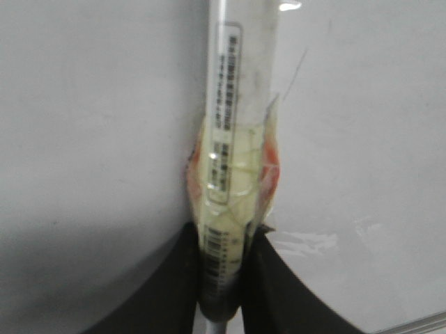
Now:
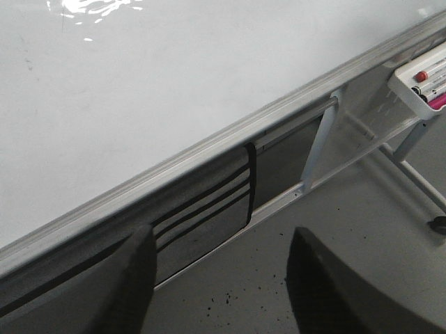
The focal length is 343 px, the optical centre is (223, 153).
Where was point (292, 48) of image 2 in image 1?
out of view
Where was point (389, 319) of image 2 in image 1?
on the gripper
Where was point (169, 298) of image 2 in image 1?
out of view
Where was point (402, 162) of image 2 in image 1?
out of view
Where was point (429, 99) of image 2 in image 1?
out of view
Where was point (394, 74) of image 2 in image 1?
out of view
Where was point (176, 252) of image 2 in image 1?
out of view
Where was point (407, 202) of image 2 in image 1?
out of view
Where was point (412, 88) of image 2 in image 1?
out of view
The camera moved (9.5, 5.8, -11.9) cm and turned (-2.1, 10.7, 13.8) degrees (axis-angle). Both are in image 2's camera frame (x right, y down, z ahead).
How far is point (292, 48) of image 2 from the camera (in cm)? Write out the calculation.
In image 1: out of view, so can't triangulate
Depth ≈ 30.2 cm
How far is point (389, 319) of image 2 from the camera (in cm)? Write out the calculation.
In image 1: it moves with the camera, so can't triangulate
Depth ≈ 6.7 cm
